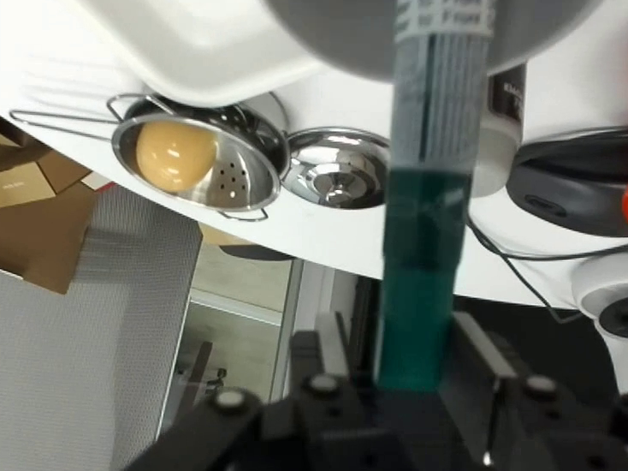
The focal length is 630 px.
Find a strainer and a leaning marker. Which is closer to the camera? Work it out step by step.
Strainer: pixel (239, 178), depth: about 37.7 cm
Leaning marker: pixel (429, 185), depth: about 13.7 cm
Compare the depths: 13.7 < 37.7
Closer: leaning marker
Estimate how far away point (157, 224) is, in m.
0.816
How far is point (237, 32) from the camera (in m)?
0.312
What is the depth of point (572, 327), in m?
0.808
